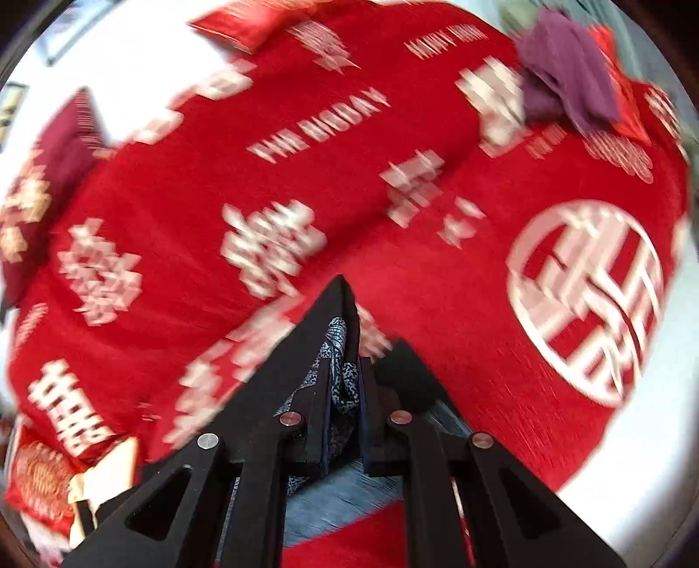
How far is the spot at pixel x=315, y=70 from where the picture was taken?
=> 421 mm.
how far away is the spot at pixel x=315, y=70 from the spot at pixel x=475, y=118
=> 406 mm.
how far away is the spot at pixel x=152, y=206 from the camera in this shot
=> 432 mm.
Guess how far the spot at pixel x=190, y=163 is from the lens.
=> 430 mm.
